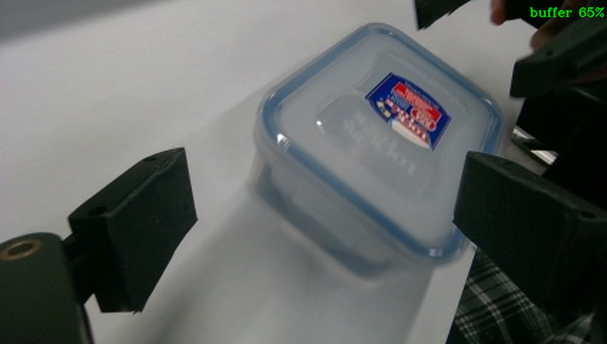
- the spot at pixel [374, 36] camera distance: 0.17 m
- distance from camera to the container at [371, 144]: 0.12 m
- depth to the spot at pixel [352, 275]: 0.15 m
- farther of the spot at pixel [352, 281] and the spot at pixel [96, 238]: the spot at pixel [352, 281]
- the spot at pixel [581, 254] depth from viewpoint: 0.06 m
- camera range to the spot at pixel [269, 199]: 0.15 m
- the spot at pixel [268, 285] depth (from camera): 0.13 m
